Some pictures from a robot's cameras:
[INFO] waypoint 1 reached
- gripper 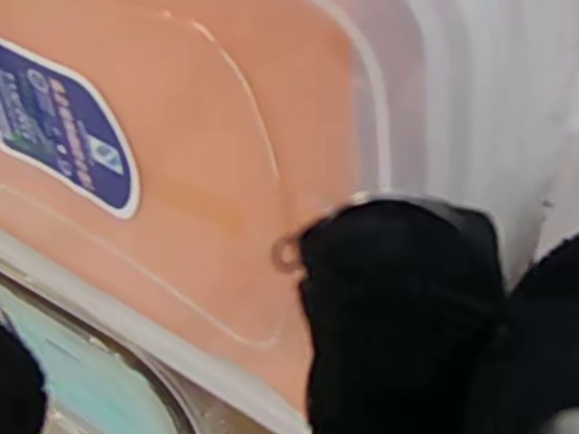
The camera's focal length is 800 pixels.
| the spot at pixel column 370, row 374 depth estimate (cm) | 7.8 |
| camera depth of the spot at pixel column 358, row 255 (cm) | 8.1 |
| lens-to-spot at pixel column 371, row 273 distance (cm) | 8.0 |
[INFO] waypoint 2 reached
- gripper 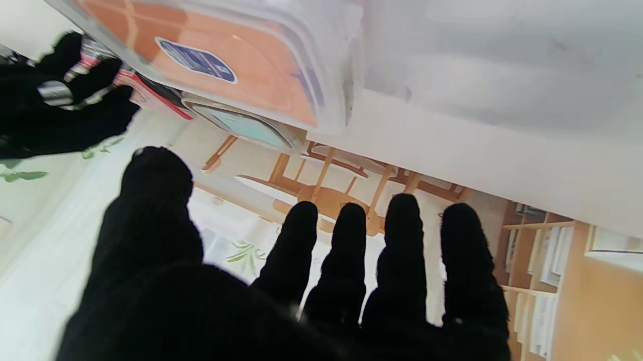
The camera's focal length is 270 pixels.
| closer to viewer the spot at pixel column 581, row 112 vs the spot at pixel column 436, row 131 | spot at pixel column 581, row 112 |
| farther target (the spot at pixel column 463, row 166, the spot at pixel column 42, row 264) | spot at pixel column 42, row 264 |
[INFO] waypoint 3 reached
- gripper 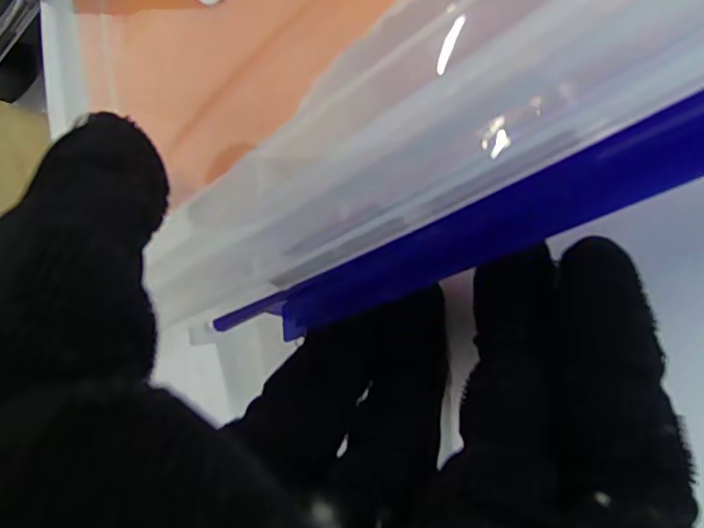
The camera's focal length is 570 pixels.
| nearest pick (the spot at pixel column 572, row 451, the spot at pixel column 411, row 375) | spot at pixel column 572, row 451 |
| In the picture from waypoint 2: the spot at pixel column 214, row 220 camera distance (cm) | 60.1 |
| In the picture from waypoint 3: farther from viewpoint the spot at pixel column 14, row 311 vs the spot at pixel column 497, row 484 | spot at pixel column 497, row 484 |
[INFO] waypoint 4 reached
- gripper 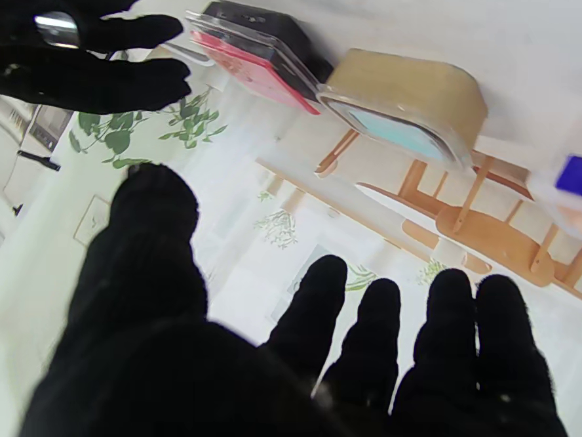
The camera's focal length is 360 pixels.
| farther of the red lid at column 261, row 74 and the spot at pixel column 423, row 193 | spot at pixel column 423, row 193 |
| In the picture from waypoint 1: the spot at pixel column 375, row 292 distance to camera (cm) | 7.9 |
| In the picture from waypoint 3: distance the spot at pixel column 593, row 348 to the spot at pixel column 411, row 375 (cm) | 3.8 |
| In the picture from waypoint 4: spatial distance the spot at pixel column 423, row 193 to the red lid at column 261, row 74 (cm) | 31.2 |
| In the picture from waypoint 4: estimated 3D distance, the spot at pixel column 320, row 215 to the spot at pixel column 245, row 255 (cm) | 16.8 |
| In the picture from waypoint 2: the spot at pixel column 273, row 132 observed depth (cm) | 33.0 |
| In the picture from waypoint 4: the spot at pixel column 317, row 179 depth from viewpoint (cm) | 67.5 |
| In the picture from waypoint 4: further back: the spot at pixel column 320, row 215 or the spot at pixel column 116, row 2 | spot at pixel column 320, row 215 |
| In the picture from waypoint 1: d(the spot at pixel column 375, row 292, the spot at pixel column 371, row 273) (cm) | 0.2 |
